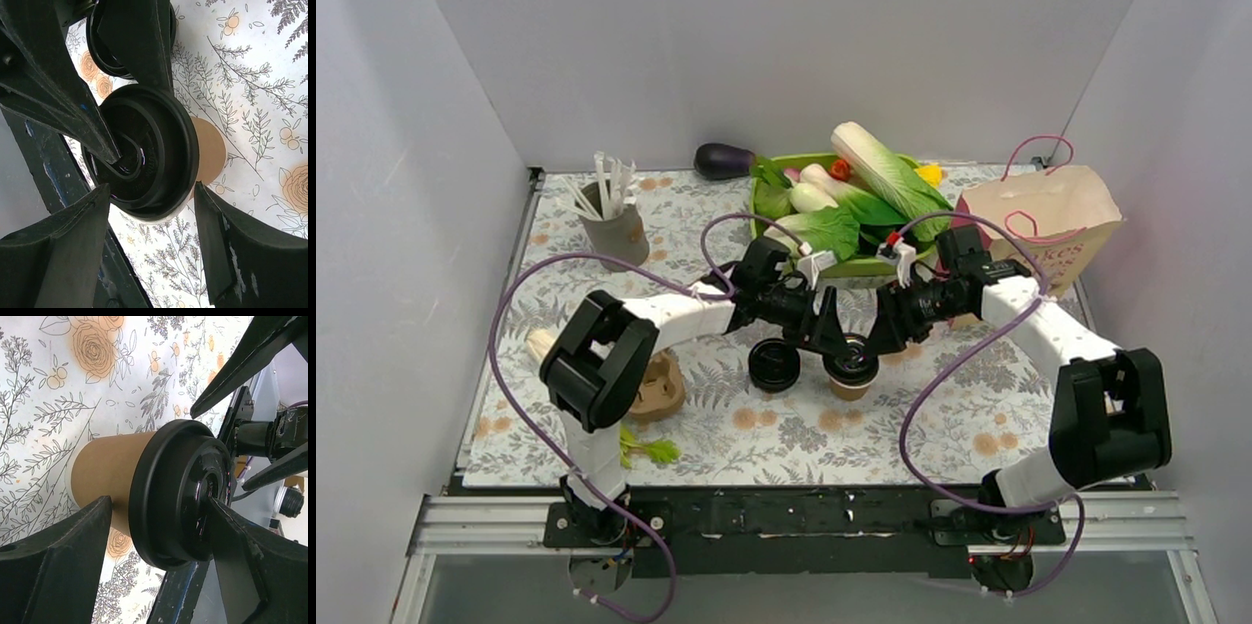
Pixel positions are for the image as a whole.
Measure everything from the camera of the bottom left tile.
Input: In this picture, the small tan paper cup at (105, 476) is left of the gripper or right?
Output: left
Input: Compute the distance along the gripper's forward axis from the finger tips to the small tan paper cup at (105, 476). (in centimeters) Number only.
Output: 1.8
